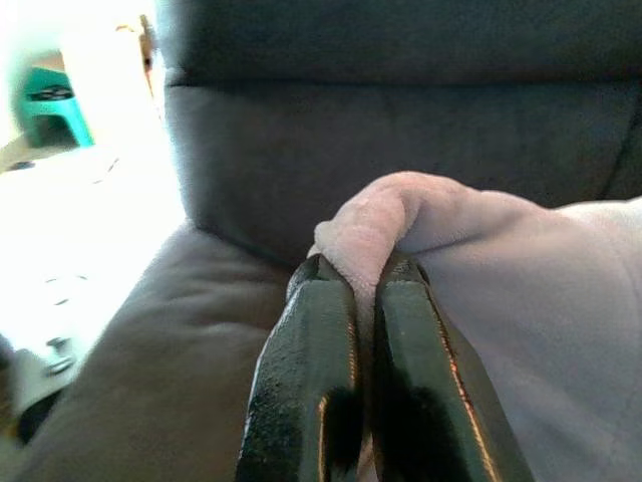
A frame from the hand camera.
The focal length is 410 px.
I'm trying to tell which is farther from the camera, point (x=468, y=256) or point (x=288, y=346).
(1) point (x=288, y=346)
(2) point (x=468, y=256)
Answer:
(2)
Do you think point (x=606, y=332) or point (x=355, y=169) is closer to the camera?
(1) point (x=606, y=332)
(2) point (x=355, y=169)
Answer:
(1)
From where the camera sits, does point (x=209, y=91) lie nearer than point (x=498, y=224)?
(1) No
(2) Yes
Answer:
(1)
